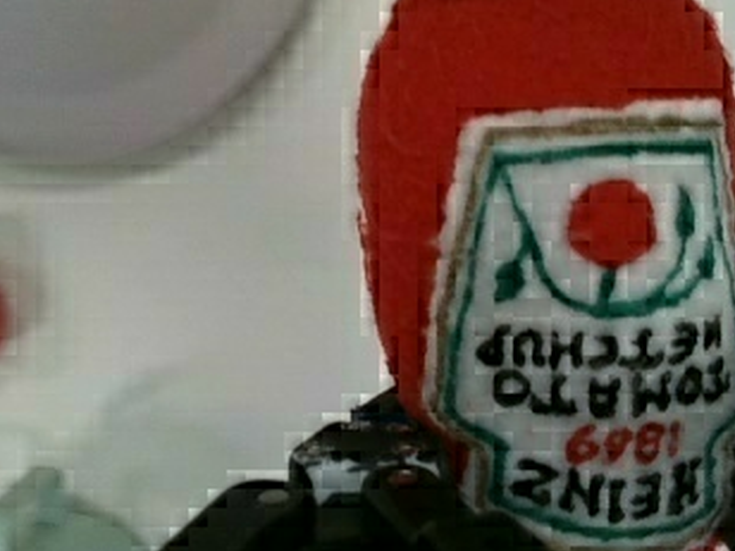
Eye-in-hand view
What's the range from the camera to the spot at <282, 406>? 32.1 centimeters
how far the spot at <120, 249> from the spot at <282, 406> 10.1 centimeters
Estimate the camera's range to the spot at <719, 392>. 12.6 centimeters
